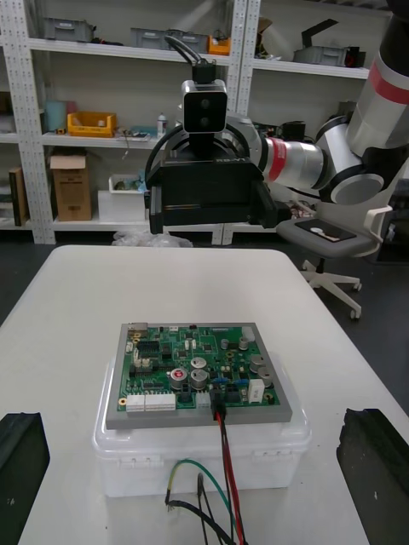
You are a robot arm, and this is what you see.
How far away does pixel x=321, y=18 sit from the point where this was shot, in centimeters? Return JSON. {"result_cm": 239.7}
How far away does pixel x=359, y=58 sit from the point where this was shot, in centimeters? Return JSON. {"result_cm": 243.7}
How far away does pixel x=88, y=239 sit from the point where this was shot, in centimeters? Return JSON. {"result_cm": 258.3}
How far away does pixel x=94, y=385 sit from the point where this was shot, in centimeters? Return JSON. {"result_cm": 56.2}
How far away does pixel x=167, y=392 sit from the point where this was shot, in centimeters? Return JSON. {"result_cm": 37.4}
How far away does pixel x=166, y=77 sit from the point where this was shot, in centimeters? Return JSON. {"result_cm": 244.5}
